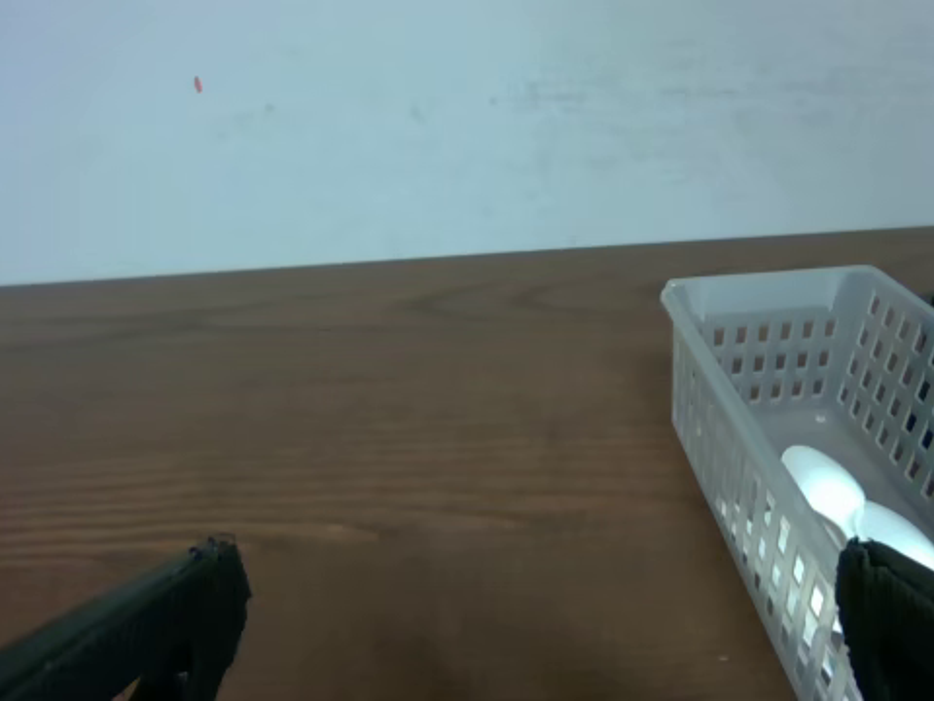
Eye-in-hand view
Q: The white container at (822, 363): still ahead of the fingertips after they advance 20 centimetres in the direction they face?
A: yes
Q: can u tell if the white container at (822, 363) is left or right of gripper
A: right
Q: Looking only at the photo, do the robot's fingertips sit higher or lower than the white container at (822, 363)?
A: lower
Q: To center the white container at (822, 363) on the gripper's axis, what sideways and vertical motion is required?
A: right: 17.3 centimetres, down: 10.2 centimetres
